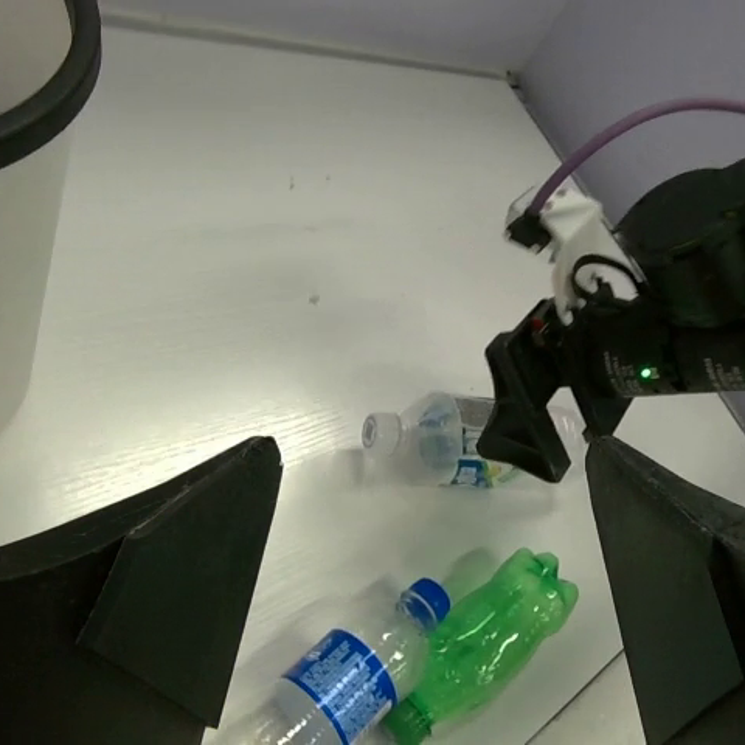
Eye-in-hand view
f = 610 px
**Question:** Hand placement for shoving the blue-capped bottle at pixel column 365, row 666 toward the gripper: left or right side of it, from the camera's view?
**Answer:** Left.

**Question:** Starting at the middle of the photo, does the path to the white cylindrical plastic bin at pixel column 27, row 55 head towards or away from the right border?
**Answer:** Away from.

